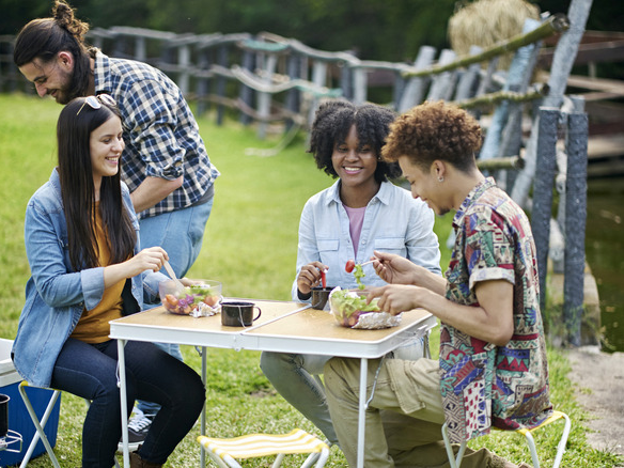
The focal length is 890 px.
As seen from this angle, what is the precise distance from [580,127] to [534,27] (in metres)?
1.92

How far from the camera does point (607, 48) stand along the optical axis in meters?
12.7

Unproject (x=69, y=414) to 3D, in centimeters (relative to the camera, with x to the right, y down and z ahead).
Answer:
(-117, 87, 431)

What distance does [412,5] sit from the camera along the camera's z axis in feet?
79.0

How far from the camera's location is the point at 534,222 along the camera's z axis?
17.5ft

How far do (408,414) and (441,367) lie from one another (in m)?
0.23

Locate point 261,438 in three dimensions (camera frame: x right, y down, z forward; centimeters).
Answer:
(-17, 67, 293)

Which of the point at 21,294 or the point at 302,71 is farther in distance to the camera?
the point at 302,71

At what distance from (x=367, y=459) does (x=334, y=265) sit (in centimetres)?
88

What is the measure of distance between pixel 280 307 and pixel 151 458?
718 mm

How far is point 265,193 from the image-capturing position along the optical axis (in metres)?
11.0

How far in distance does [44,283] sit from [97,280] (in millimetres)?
181

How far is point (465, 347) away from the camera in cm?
274

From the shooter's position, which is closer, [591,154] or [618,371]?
[618,371]

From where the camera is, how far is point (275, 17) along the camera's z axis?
27026 mm

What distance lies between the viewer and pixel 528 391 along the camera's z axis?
2754mm

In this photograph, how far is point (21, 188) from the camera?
9.57m

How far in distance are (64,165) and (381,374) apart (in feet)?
4.43

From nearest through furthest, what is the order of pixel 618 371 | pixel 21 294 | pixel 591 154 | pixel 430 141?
pixel 430 141, pixel 618 371, pixel 21 294, pixel 591 154

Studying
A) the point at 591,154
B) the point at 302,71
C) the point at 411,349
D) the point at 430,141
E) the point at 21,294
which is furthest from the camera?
the point at 302,71

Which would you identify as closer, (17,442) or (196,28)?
(17,442)

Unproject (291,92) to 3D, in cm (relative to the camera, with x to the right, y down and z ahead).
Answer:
(-37, -253, 1596)

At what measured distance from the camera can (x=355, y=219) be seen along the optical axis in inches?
144
